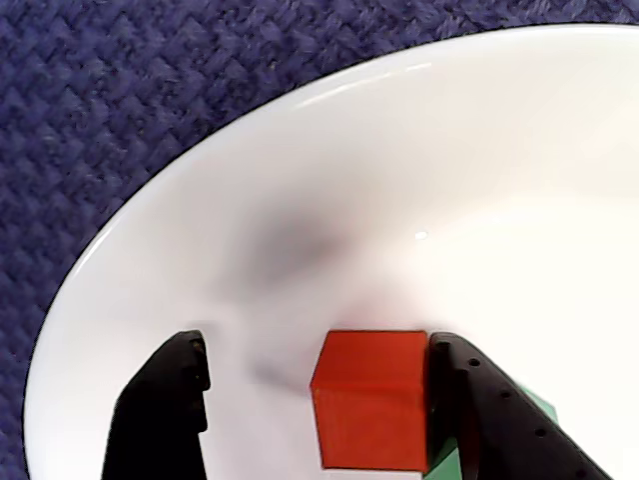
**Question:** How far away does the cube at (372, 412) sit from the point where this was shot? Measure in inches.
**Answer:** 4.0

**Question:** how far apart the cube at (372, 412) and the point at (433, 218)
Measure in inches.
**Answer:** 1.5

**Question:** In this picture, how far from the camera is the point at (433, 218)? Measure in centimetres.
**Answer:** 10.4

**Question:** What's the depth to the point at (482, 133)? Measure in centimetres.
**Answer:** 9.3

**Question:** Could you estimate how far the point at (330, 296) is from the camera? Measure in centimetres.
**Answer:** 11.5

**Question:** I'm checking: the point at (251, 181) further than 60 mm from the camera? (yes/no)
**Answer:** Yes.

